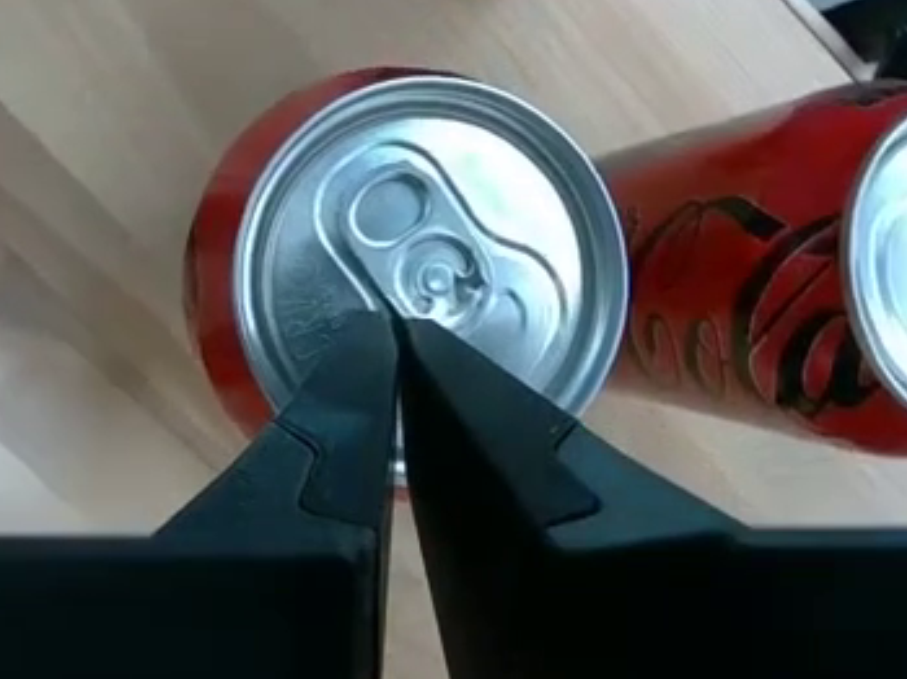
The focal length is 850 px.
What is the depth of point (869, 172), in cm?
12.8
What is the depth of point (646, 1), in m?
0.259
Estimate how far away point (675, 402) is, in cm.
18.3
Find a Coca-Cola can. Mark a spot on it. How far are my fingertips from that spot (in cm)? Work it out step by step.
Where the fingertips would meet: pixel (413, 363), depth ~ 10.9 cm
Coca-Cola can: pixel (882, 229), depth ~ 12.8 cm
Ahead = object depth - fingertip depth = 12.8 - 10.9 = 1.9 cm
Right of the fingertips ~ 7.4 cm
Down from the fingertips ~ -1.7 cm
Distance = sqrt(ahead**2 + right**2 + down**2) = sqrt(1.9**2 + 7.4**2 + (-1.7)**2) = 7.8 cm
